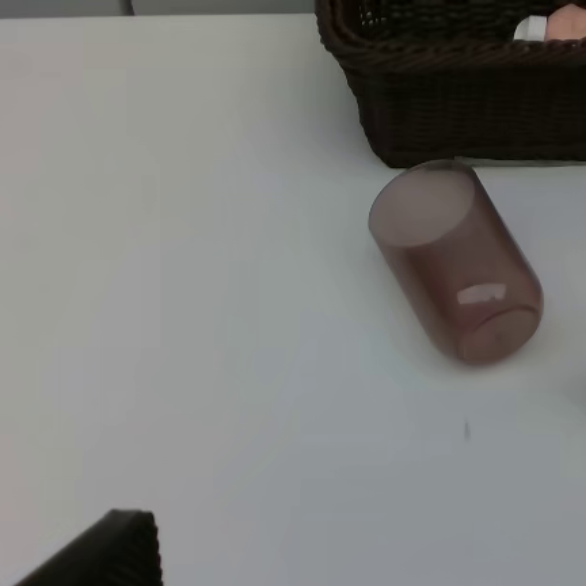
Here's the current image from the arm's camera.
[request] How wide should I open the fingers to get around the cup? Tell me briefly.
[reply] The true width of the cup is 61 mm.
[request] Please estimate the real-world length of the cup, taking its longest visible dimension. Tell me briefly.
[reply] A ruler laid along the cup would read about 113 mm.
